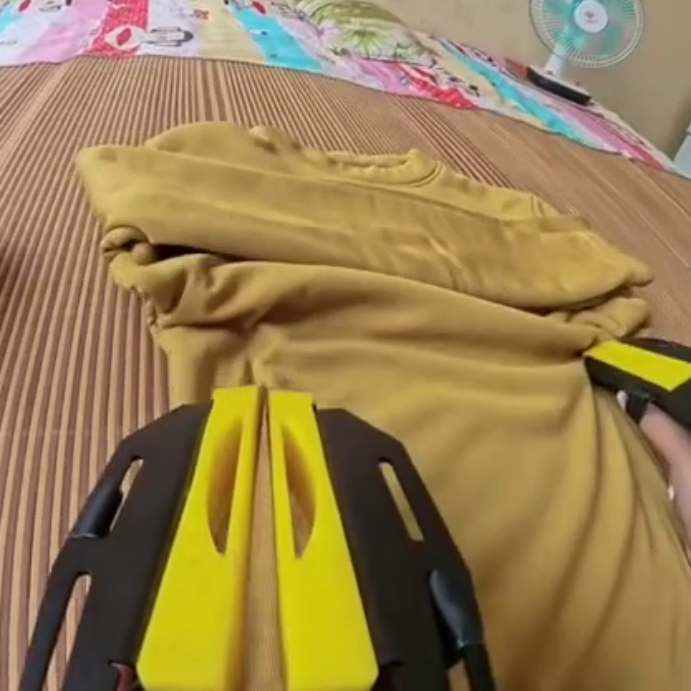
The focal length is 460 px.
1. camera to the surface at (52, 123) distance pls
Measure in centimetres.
54.2
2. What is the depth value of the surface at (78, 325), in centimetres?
31.5
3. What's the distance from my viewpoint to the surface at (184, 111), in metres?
0.636
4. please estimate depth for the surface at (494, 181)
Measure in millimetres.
756
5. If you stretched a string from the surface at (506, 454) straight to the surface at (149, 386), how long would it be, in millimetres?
247
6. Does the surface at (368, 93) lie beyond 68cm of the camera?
Yes.
